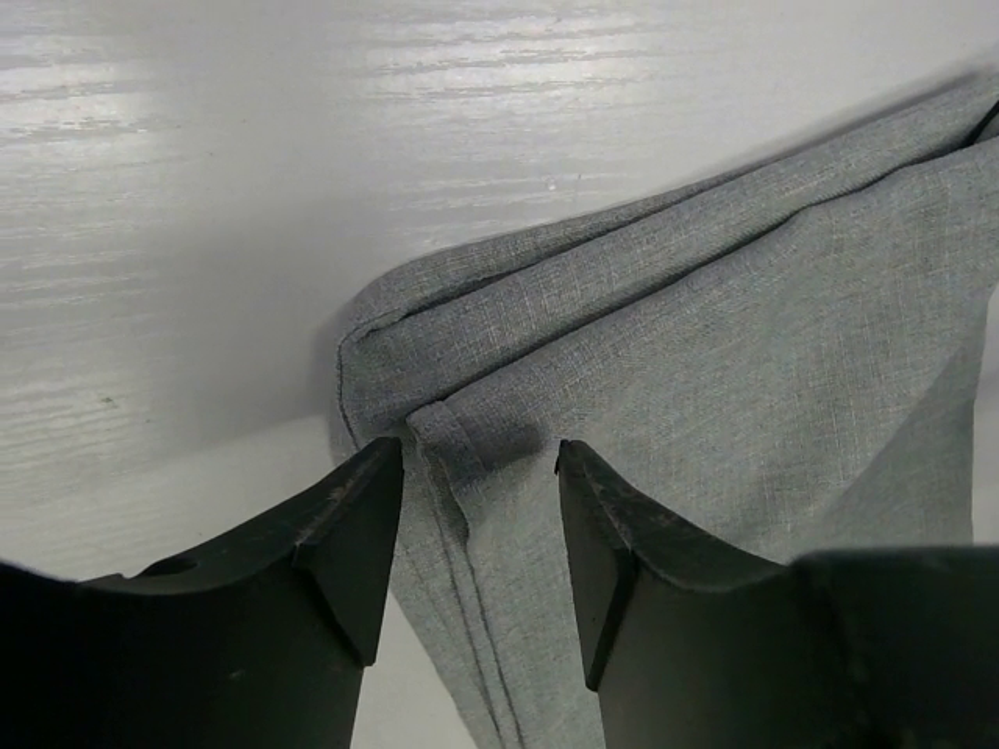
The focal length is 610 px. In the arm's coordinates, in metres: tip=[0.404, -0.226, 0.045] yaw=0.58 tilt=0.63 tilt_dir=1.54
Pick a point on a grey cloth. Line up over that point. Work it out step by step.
Grey cloth: pixel (757, 336)
Spot straight below the gripper: (464, 430)
Gap right in the image ≈ 0.105 m
Gap up in the image ≈ 0.009 m
Image right, in the arm's axes = (cos(yaw), sin(yaw)) = (cos(0.58), sin(0.58)) = (0.836, 0.548)
Image up, in the arm's axes = (-sin(yaw), cos(yaw)) = (-0.548, 0.836)
Move = gap right · image right + gap up · image up = 0.105 · (0.836, 0.548) + 0.009 · (-0.548, 0.836) = (0.083, 0.065) m
New position = tip + move = (0.404, -0.226) + (0.083, 0.065) = (0.487, -0.161) m
Length of the move = √(0.083² + 0.065²) = 0.105 m
Lined up to begin with (within 0.02 m)? 0.105 ≥ 0.02, so no
